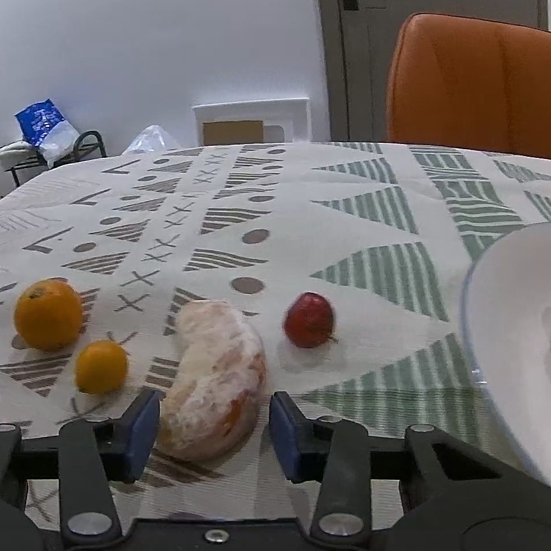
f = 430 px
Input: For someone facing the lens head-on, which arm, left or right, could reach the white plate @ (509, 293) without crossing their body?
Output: left
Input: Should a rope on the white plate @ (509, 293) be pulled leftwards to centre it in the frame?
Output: yes
